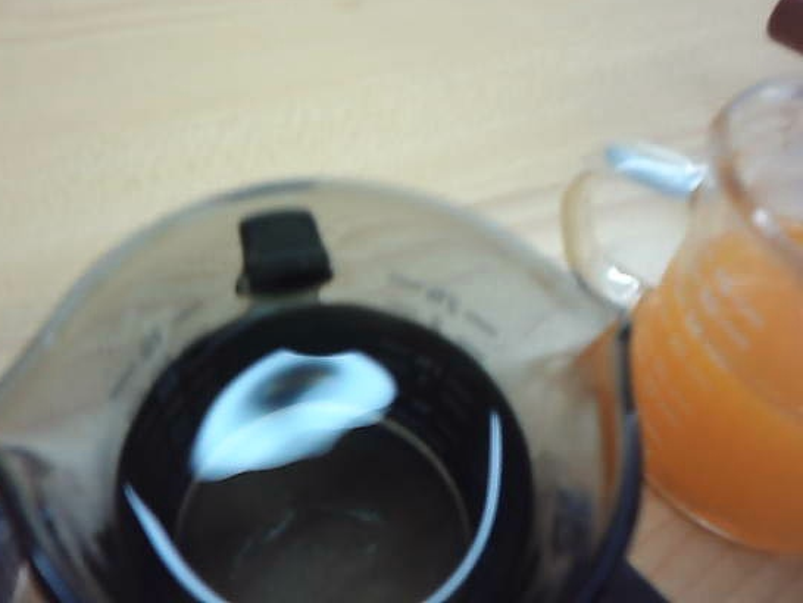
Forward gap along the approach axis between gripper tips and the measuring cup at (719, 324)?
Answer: About 0.016 metres.
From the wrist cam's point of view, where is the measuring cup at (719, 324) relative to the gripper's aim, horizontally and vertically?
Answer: Right: 0.064 metres and up: 0.023 metres.
